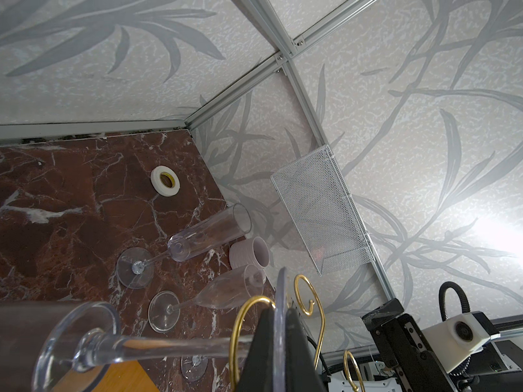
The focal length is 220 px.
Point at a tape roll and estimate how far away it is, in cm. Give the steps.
Position in the image: (164, 180)
Endpoints: (154, 188), (175, 174)
Span in pixels = √((175 - 154)² + (188 - 174)²) = 25 px
True span ≈ 6.4 cm
Depth = focal length × true span / span in pixels = 220 × 6.4 / 25 = 56.3 cm
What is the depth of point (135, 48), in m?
0.34
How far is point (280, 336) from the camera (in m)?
0.07
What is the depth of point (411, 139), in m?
0.64
